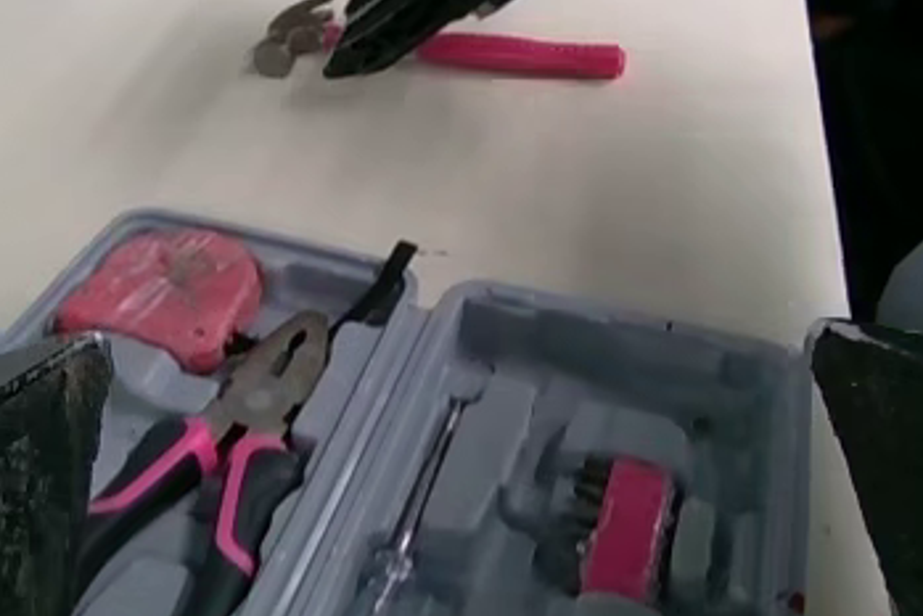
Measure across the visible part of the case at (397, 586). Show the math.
Actual size ≈ 17.3 cm
Endpoints: (100, 577), (798, 600)
Apparent size = √((798 - 100)² + (600 - 577)²) = 698 px
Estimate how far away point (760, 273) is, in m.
0.37
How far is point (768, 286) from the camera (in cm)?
36.6
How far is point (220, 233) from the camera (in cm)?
37.1
